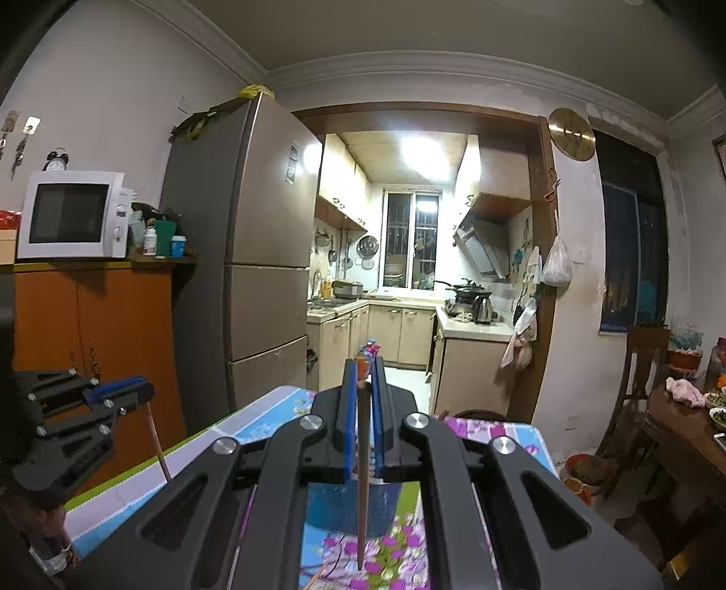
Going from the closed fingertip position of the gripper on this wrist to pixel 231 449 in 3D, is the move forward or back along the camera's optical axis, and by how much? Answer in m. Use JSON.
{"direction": "back", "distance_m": 0.066}

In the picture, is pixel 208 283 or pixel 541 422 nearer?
pixel 208 283

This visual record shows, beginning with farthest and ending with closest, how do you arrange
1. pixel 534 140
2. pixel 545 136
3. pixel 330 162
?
pixel 330 162, pixel 534 140, pixel 545 136

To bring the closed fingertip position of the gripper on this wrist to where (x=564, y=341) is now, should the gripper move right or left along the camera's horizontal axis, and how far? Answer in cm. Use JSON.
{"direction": "right", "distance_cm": 109.8}

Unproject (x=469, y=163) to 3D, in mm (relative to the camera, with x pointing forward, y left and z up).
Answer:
(1927, -840, 1101)

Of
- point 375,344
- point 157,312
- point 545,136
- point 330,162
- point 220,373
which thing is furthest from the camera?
point 375,344

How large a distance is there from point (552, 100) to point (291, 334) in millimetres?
2110

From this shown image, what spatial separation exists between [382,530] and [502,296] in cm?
230.4

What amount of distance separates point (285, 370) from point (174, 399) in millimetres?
544

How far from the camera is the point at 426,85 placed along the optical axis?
128.5 centimetres

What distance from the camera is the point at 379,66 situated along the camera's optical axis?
1.301 m

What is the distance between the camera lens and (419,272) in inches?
142.81

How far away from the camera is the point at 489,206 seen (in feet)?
5.970

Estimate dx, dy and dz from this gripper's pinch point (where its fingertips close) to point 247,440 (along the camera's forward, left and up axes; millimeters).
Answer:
(394, 261, -273)

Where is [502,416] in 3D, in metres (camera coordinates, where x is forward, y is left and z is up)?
(1.573, -0.913, -0.769)

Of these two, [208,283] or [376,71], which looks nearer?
[208,283]

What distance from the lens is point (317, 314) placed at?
193.4cm

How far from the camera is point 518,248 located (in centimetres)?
187.1

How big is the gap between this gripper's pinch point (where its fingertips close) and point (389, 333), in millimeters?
3108

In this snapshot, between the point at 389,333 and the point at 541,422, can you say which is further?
the point at 389,333

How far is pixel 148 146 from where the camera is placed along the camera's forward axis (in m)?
0.877

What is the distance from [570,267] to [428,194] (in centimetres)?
262.7

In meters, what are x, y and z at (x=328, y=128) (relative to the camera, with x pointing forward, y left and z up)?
(1.641, 0.249, 1.180)

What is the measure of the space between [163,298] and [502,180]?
6.287 feet

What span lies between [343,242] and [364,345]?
4.609ft

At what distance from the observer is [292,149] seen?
3.590ft

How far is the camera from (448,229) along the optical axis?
346.6 cm
